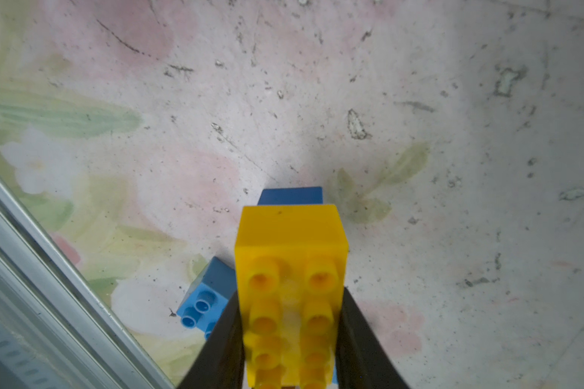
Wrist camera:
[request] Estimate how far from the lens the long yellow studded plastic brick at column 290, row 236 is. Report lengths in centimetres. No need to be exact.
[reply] 7 cm
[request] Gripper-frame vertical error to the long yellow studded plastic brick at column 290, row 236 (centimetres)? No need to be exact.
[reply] 4 cm up
